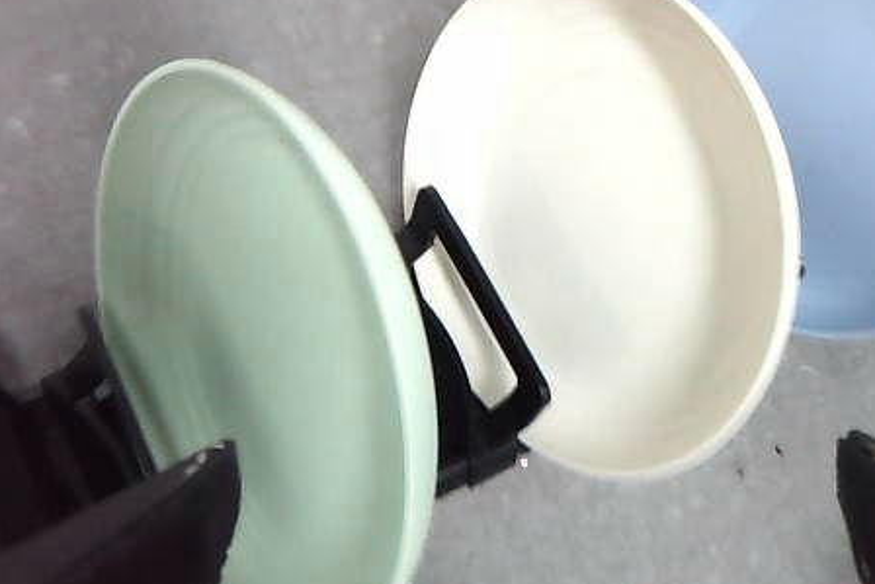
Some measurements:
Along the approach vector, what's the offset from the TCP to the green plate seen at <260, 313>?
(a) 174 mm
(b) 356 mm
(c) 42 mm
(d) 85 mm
(a)
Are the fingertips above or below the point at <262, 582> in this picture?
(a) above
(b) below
(a)
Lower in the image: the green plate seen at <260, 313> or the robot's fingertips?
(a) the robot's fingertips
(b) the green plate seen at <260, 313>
(a)
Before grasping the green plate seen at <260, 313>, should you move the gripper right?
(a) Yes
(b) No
(b)
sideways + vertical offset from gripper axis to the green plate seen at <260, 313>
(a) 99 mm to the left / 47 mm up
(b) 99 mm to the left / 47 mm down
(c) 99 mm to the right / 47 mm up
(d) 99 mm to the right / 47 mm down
(b)
